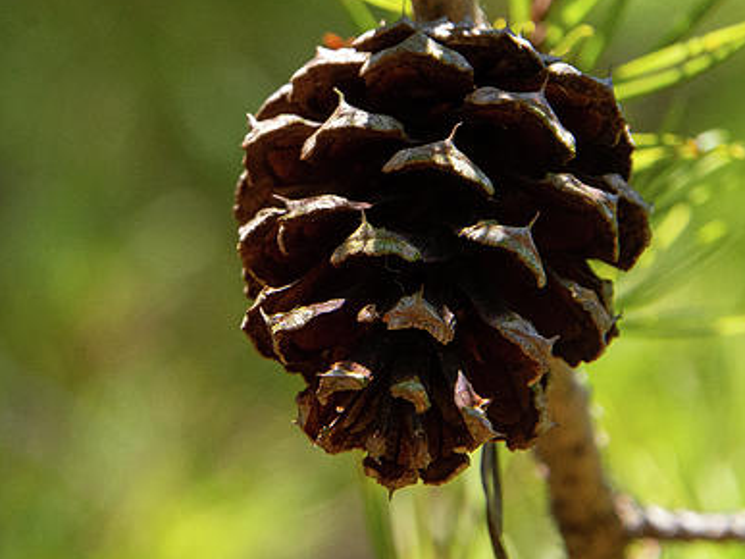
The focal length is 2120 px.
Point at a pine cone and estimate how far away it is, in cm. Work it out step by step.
Position in the image: (434, 238)
Edge pixels: (380, 480), (480, 29)
Apparent span = √((480 - 380)² + (480 - 29)²) = 462 px
Physical span ≈ 4.9 cm
Distance = focal length · physical span / apparent span = 2120 · 4.9 / 462 = 22.5 cm
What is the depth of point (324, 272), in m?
0.226
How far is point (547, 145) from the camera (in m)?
0.225
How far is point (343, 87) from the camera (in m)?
0.230
